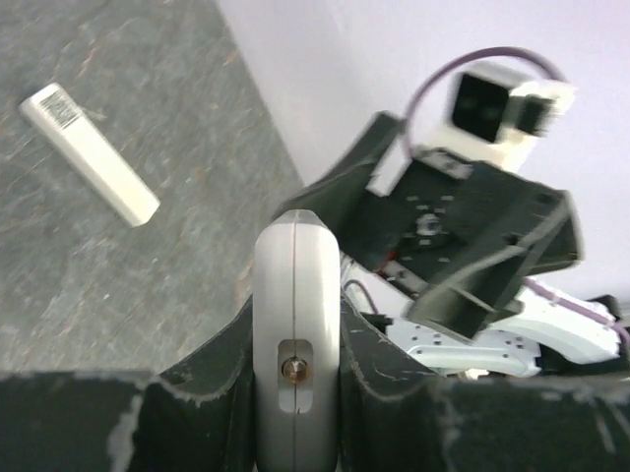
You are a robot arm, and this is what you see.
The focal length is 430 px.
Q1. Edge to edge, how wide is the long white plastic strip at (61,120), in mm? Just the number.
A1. 40

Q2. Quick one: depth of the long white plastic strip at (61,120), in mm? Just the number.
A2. 377

